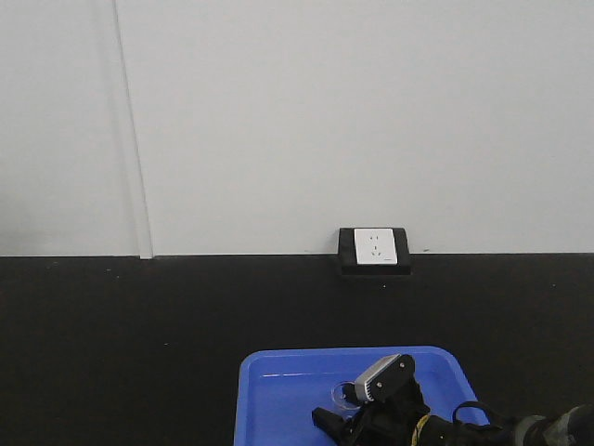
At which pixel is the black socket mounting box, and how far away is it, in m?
(363, 252), 0.970 m
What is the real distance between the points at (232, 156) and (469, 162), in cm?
50.2
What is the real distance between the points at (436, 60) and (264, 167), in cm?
40.0
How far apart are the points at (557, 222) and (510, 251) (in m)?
0.116
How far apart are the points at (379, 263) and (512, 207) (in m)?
0.337
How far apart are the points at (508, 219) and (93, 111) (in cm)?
92.0
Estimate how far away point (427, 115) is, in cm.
92.6
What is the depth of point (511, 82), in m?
0.902
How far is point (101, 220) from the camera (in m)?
1.017
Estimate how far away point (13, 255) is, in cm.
103.6
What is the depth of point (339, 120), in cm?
92.5
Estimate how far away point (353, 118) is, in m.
0.922
